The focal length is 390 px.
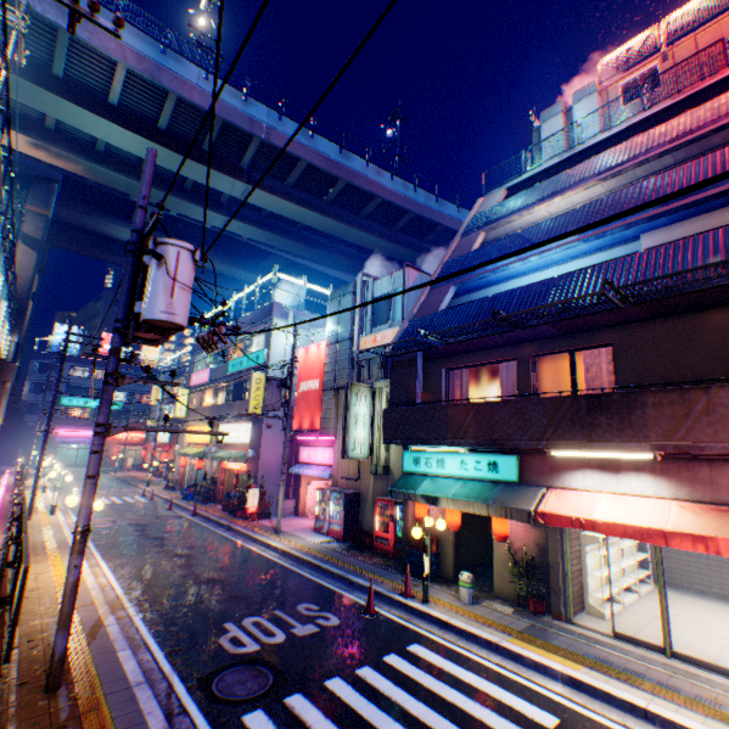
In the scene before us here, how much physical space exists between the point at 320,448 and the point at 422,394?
9739 mm

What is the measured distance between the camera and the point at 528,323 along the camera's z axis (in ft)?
33.1

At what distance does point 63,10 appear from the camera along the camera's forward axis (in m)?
20.7

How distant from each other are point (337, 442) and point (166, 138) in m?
23.5

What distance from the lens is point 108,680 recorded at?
6.57 metres

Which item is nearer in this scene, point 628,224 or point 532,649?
point 532,649

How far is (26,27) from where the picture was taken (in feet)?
49.0

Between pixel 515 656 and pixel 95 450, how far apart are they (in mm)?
9211

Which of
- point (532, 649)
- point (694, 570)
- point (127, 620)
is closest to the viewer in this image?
point (532, 649)

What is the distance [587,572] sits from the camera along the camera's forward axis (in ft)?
33.6

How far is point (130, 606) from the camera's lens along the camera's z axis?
395 inches

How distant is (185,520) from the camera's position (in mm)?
21356

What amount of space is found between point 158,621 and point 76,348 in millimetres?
63443

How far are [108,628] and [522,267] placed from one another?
15.1 meters

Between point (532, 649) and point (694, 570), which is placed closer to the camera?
point (532, 649)

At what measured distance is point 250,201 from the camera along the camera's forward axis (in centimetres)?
3158

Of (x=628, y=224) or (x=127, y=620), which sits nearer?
(x=127, y=620)

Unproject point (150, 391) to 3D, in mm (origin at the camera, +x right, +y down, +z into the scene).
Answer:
(-35025, 4405, 64664)

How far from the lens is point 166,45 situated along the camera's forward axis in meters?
24.0

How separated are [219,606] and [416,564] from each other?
6.02 metres

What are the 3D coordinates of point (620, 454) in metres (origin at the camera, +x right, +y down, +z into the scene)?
(5.55, 1.95, 8.29)

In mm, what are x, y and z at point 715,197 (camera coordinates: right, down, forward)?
(8439, -4006, 9207)

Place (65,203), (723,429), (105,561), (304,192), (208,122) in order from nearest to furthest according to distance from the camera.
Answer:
(723,429)
(105,561)
(208,122)
(304,192)
(65,203)
